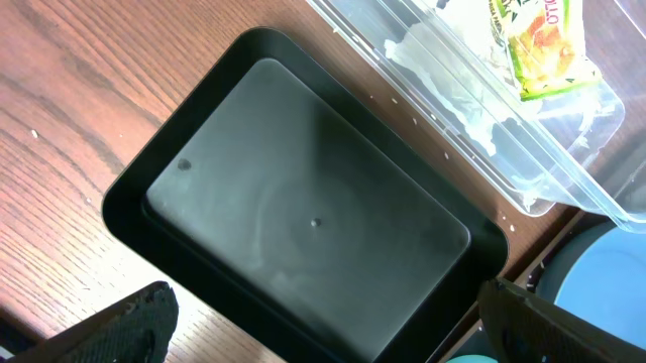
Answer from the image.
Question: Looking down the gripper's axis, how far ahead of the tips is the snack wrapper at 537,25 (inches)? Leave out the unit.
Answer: 7.7

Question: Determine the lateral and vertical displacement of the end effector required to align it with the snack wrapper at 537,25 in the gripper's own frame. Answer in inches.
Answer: right by 6.2; up by 2.8

